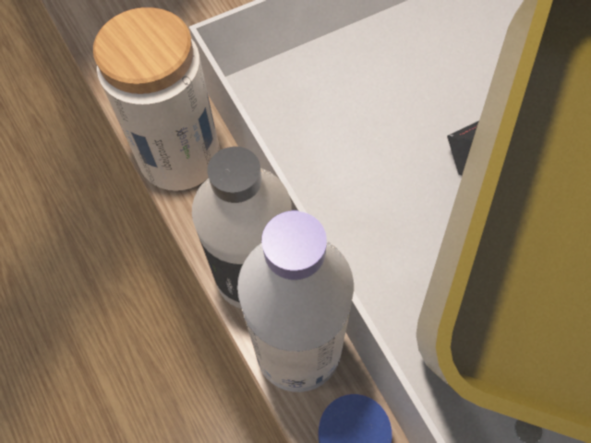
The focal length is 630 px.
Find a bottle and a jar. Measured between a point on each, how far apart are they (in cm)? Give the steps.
Bottle: pixel (296, 302), depth: about 31.2 cm
Jar: pixel (158, 95), depth: about 41.5 cm
Gap in the image plane: about 15.4 cm
Depth gap = 41.5 - 31.2 = 10.3 cm
Straight-line distance = sqrt(gap in the image plane^2 + depth gap^2) = sqrt(15.4^2 + 10.3^2) = 18.5 cm
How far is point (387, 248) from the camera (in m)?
0.501
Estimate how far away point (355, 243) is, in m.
0.503
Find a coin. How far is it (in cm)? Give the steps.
Position in the image: (527, 432)
Opposite edges: (514, 428), (540, 437)
Span in the image = sqrt((540 - 514)^2 + (437 - 428)^2) = 28 px
Actual span: about 1.9 cm
Distance from the camera = focal length * actual span / span in the image = 630 * 1.9 / 28 = 42.8 cm
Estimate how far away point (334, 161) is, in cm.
53.7
